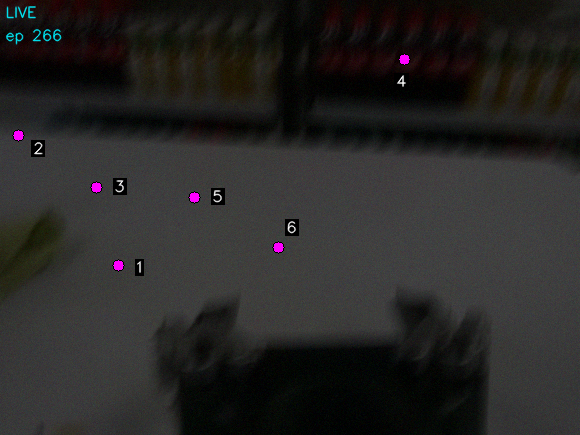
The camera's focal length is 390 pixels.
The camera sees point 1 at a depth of 378 mm.
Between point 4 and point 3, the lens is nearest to point 3.
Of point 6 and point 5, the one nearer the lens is point 6.
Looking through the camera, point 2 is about 668 mm away.
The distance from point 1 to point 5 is 140 mm.
